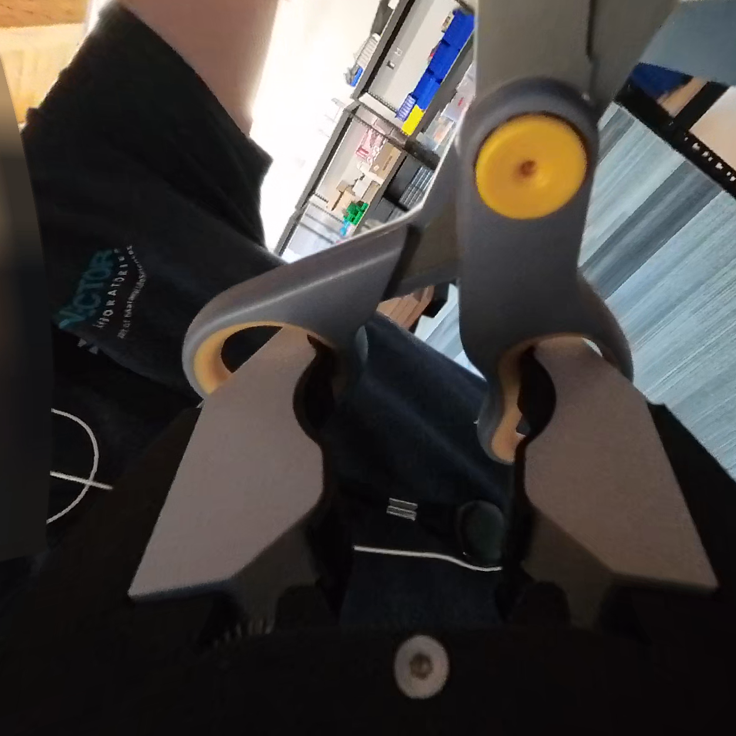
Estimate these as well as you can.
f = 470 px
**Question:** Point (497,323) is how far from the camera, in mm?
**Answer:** 95 millimeters

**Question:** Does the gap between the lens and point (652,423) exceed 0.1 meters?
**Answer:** No

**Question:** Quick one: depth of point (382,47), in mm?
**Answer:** 4177 millimeters

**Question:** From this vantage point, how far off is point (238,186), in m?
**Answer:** 0.347 meters

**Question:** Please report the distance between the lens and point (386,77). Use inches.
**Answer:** 187.6 inches

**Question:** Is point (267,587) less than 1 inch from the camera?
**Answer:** No

